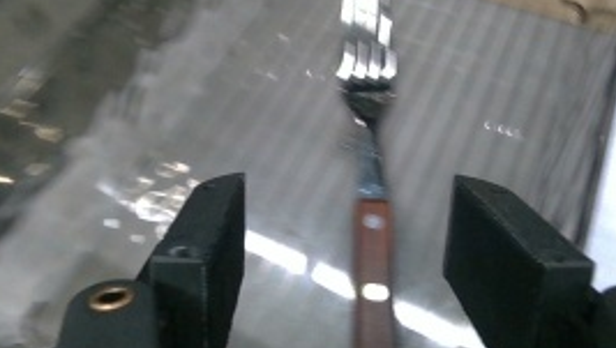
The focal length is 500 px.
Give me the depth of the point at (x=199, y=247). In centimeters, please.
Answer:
approx. 7cm
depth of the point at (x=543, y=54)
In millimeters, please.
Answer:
approx. 242mm
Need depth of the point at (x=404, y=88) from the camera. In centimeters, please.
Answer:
approx. 23cm
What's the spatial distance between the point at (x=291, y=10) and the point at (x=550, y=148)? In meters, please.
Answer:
approx. 0.14m
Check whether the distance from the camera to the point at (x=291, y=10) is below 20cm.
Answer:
no
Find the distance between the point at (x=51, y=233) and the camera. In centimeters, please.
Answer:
approx. 20cm
